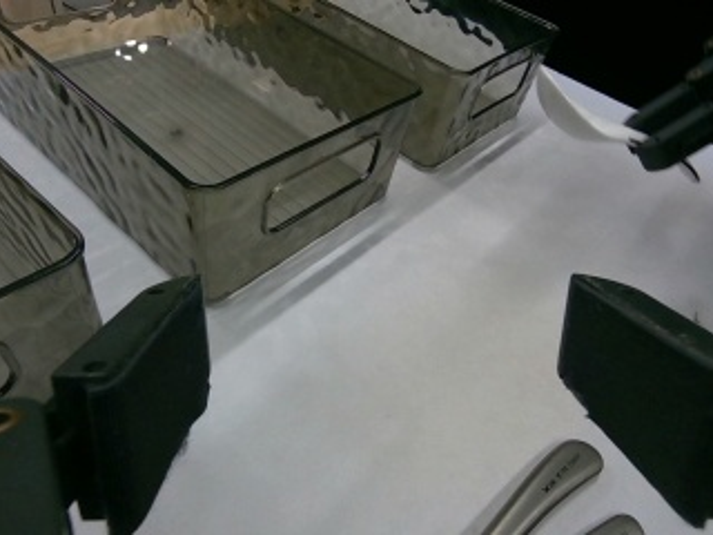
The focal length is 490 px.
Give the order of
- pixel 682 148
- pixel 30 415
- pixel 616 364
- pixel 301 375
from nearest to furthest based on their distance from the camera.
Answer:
1. pixel 30 415
2. pixel 616 364
3. pixel 301 375
4. pixel 682 148

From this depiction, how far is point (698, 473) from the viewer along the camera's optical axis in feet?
0.227

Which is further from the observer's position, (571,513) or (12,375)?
(571,513)

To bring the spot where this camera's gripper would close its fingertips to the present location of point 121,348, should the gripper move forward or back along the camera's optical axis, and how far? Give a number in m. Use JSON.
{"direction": "back", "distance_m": 0.046}

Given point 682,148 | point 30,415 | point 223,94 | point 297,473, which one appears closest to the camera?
point 30,415

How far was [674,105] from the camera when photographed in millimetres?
282

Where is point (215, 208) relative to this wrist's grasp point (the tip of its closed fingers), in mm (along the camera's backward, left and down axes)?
(-77, 64, -31)

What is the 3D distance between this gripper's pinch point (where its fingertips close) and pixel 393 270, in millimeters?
166

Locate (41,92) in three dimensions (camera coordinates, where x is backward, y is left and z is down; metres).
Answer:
(-0.239, 0.159, -0.088)

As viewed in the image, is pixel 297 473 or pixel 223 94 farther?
pixel 223 94

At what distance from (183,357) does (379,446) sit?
0.144 metres

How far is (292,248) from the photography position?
10.28 inches

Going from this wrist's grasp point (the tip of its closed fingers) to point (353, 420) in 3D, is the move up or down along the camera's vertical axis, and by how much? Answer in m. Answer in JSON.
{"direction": "down", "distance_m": 0.060}

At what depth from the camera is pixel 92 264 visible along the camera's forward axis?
24.1 cm

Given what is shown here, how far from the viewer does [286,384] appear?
21.8cm

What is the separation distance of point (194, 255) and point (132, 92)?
0.662 feet

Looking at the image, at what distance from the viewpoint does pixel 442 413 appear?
0.224m

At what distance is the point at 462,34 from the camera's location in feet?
1.430

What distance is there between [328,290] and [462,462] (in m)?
0.107

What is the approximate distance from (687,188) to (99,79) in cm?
47.6

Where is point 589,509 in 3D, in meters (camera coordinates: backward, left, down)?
(-0.207, -0.099, 0.103)

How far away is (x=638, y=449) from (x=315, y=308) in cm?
18.3

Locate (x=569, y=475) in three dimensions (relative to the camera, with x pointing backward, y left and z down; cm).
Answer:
(-20.9, -9.2, 9.0)

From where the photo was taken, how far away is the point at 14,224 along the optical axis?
205 mm

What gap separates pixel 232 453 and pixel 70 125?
17.5 cm

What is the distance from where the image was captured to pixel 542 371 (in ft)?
0.826
